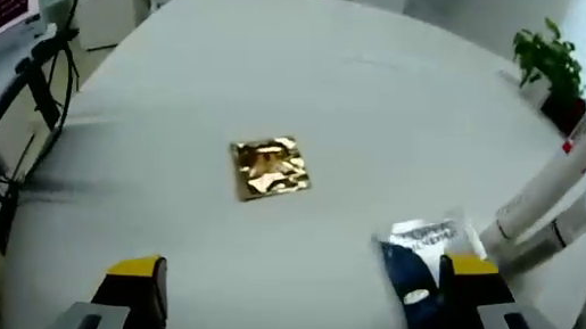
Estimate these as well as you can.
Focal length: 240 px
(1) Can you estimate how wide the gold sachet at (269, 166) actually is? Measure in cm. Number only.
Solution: 6.2
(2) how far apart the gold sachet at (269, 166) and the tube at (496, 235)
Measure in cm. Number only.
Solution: 23.5
